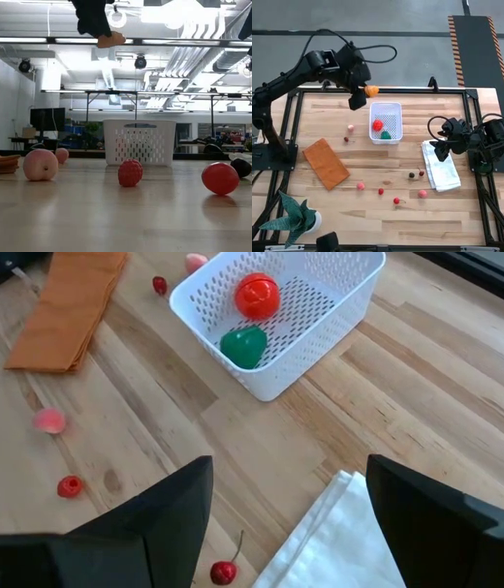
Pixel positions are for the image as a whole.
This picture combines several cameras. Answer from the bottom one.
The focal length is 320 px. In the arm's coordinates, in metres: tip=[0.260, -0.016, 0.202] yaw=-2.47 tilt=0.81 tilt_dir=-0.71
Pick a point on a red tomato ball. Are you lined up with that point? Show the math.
Red tomato ball: pixel (257, 295)
Spot straight below the gripper: (319, 524)
Error right in the picture ≈ -0.051 m
Error up in the picture ≈ 0.250 m
Picture right, in the arm's axes = (cos(yaw), sin(yaw)) = (cos(-2.47), sin(-2.47)) = (-0.783, -0.622)
Picture up, in the arm's axes = (-sin(yaw), cos(yaw)) = (0.622, -0.783)
Move = error right × picture right + error up × picture up = -0.051 × (-0.783, -0.622) + 0.250 × (0.622, -0.783) = (0.195, -0.164) m
New position = tip + move = (0.260, -0.016) + (0.195, -0.164) = (0.455, -0.180) m
Distance to move = √(0.195² + (-0.164)²) = 0.255 m
Lined up (within 0.02 m)? 0.255 ≥ 0.02, so no
